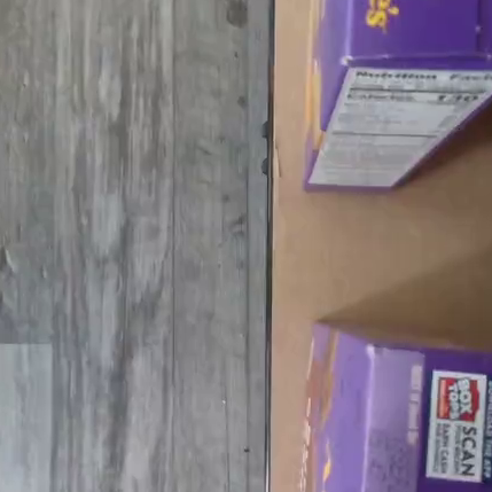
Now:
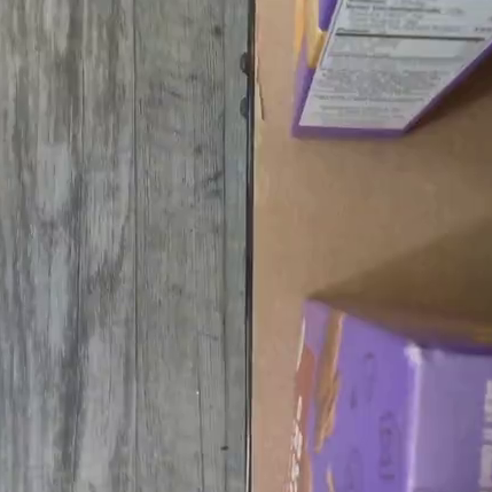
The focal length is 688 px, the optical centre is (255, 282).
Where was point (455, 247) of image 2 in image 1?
[437, 280]
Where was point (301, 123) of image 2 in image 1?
[310, 181]
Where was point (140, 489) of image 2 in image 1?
[175, 484]
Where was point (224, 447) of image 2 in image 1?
[246, 450]
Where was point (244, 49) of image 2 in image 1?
[265, 119]
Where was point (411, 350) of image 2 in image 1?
[369, 348]
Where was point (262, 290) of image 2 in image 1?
[279, 315]
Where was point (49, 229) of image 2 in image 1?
[102, 264]
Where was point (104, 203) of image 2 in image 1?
[147, 242]
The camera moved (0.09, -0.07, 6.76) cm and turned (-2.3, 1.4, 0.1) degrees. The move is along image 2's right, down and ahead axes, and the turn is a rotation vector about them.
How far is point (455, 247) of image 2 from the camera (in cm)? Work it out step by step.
Match in image 1: (437, 280)
Lens distortion: small
Corrected for the turn = (437, 280) rotated by (2.3, -1.4, -0.1) degrees = (419, 252)
Shift in x = 419 - 455 = -36 px
Pixels from centre = 419 - 255 = 164 px
Depth = (focal length * move right - pixels from centre * move ahead) / shift = (688 * 0.09 - 164 * 6.76) / (-36) = (61.92 - 1108.64) / (-36) = -1046.72 / (-36) = 29.1 cm
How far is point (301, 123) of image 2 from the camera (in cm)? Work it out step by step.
Match in image 1: (310, 181)
Lens distortion: small
Corrected for the turn = (310, 181) rotated by (2.3, -1.4, -0.1) degrees = (293, 153)
Shift in y = 153 - 123 = 30 px
Pixels from centre = 153 - 282 = -129 px
Depth = (focal length * move down - pixels from centre * move ahead) / shift = (688 * (-0.07) - (-129) * 6.76) / 30 = (-48.16 - (-872.04)) / 30 = 823.88 / 30 = 27.5 cm
